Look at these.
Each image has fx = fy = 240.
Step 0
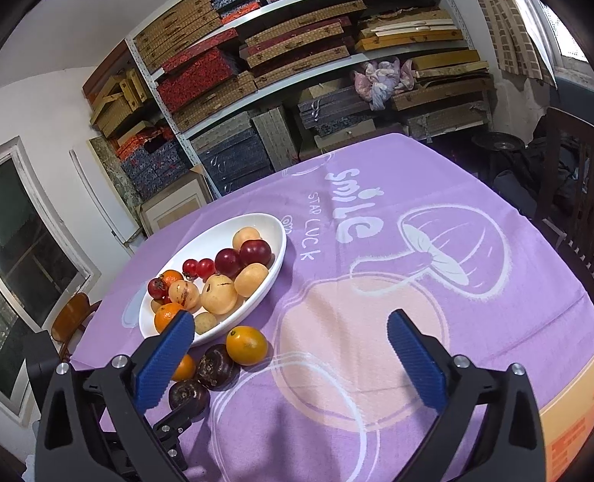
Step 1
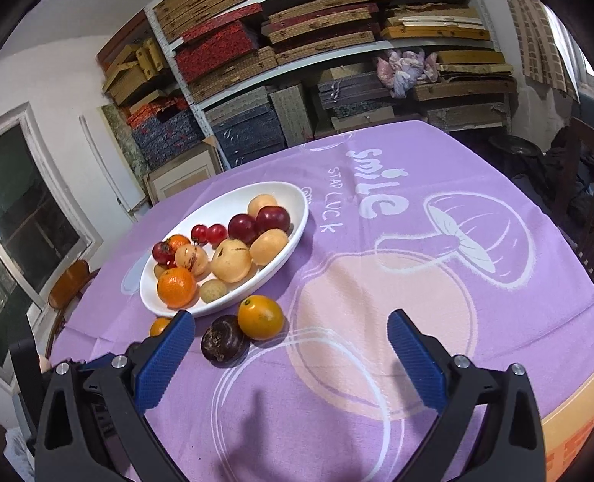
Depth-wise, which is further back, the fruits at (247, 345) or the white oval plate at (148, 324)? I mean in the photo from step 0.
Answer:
the white oval plate
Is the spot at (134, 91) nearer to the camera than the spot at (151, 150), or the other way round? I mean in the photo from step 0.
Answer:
the spot at (134, 91)
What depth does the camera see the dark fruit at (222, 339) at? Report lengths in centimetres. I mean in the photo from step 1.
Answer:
17.9 cm
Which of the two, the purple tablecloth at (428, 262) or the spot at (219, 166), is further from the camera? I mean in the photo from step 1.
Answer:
the spot at (219, 166)
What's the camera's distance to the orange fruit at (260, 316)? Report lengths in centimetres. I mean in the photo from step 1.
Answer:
17.8 cm
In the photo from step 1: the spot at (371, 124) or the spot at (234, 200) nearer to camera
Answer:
the spot at (234, 200)
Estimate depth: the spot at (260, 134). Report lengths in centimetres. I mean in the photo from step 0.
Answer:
125.1 cm
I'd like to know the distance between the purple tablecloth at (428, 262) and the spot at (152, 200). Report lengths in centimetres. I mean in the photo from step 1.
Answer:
174.8 cm
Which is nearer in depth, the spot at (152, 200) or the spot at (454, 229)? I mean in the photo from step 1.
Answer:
the spot at (454, 229)
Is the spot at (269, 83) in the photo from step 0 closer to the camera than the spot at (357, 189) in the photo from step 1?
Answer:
no
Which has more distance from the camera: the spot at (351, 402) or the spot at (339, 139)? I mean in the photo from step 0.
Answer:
the spot at (339, 139)
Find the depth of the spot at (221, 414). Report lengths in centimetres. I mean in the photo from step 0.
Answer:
16.4 cm
